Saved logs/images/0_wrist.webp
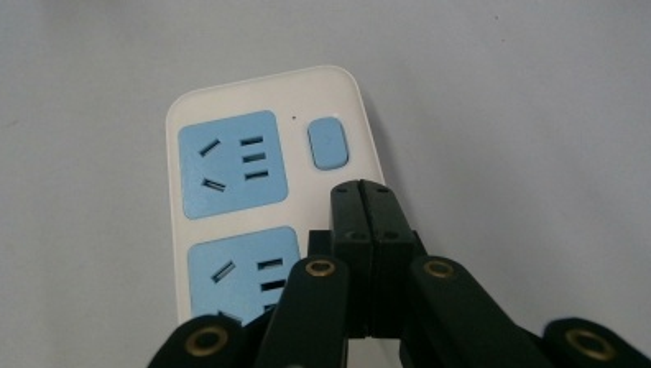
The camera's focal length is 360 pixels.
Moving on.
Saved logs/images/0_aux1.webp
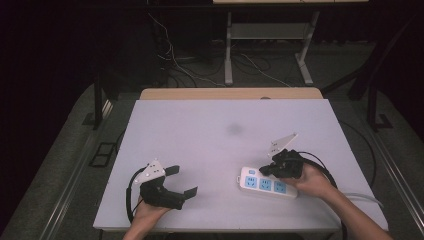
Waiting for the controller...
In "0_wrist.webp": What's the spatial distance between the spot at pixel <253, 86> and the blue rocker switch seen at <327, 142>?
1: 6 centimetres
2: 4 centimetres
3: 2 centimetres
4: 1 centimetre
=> 2
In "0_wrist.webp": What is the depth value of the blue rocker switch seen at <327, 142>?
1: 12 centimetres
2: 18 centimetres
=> 1
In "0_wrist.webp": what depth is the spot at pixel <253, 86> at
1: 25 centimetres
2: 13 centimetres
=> 2
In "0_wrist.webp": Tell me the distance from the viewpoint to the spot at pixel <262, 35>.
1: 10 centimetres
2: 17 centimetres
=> 2
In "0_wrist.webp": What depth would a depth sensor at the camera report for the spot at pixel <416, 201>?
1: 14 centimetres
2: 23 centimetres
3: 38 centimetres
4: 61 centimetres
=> 1
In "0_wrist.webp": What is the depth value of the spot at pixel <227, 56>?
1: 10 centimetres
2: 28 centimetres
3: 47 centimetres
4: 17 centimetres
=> 4
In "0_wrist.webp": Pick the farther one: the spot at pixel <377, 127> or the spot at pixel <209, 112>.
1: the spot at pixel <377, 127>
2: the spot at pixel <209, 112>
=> 1
